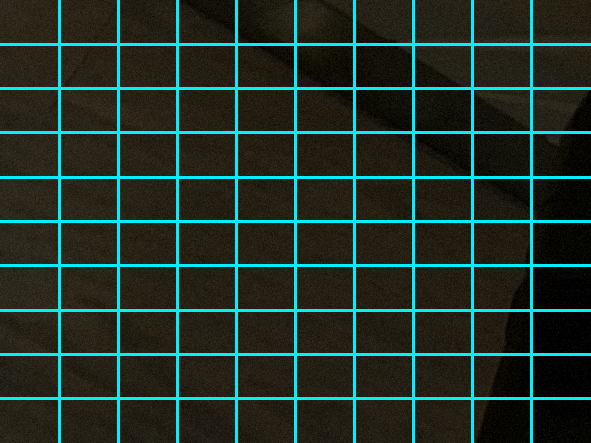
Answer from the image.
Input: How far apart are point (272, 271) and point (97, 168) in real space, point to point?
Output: ~9.7 cm
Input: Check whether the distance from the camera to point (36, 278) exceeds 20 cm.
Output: yes
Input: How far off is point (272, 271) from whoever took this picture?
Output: ~51.6 cm
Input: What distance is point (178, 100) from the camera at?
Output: ~49.8 cm
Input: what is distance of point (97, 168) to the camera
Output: ~49.8 cm
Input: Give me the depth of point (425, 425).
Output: ~53.9 cm
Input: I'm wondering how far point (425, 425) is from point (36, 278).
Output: ~21.0 cm
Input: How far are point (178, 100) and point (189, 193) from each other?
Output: ~4.6 cm
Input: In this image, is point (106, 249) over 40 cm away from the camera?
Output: yes
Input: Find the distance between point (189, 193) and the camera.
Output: ~50.5 cm
